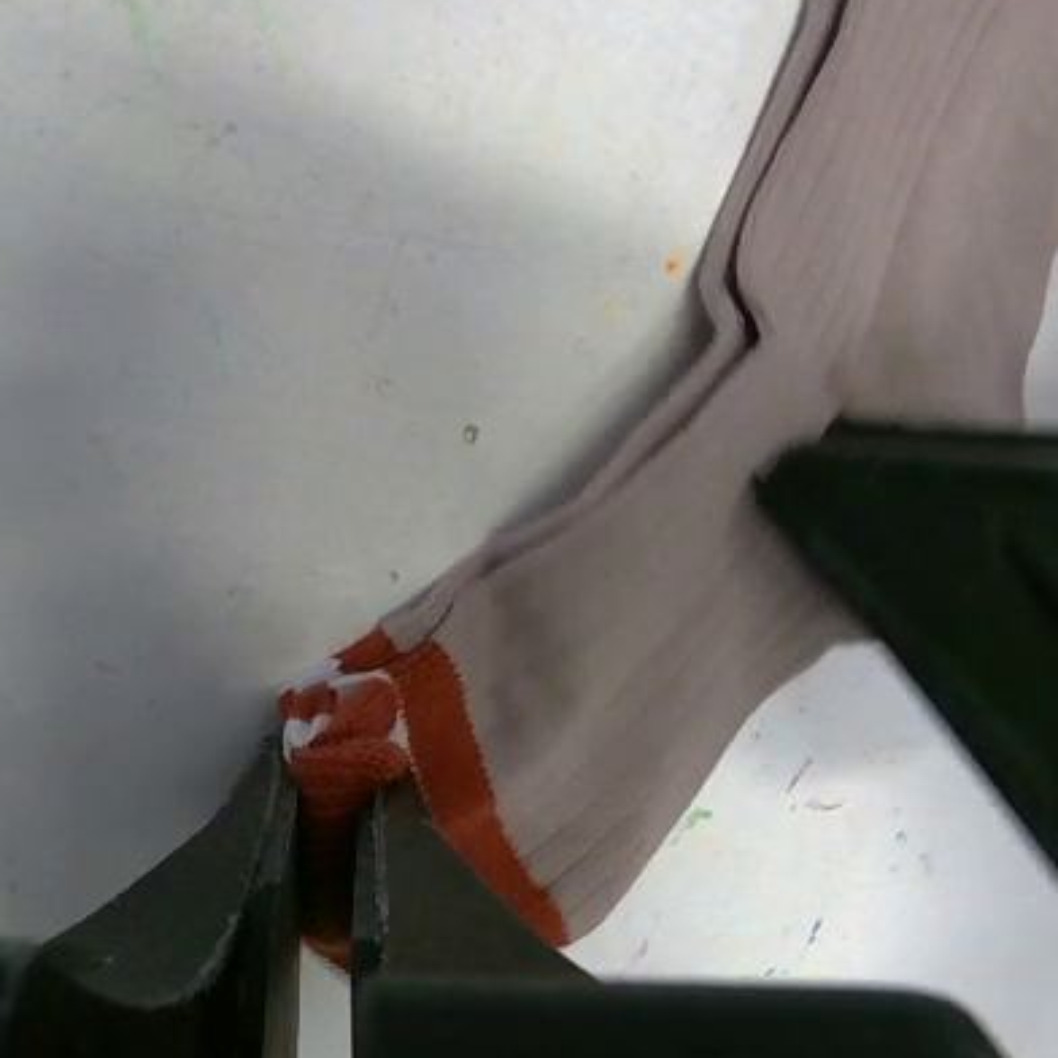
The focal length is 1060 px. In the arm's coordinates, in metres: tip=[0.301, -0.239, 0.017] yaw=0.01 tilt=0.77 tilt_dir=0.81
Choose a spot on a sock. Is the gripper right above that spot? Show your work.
Sock: pixel (565, 686)
Where the gripper would land: (313, 744)
Error right in the image: about 0.043 m
Error up in the image: about 0.002 m
Image right, in the arm's axes = (cos(yaw), sin(yaw)) = (cos(0.01), sin(0.01)) = (1.000, 0.010)
Image up, in the arm's axes = (-sin(yaw), cos(yaw)) = (-0.010, 1.000)
Move = error right * image right + error up * image up = 0.043 * (1.000, 0.010) + 0.002 * (-0.010, 1.000) = (0.043, 0.002) m
New position = tip + move = (0.301, -0.239) + (0.043, 0.002) = (0.344, -0.237) m
Distance to move = sqrt(0.043^2 + 0.002^2) = 0.043 m
Lined up (within 0.02 m)? 0.043 >= 0.02, so no
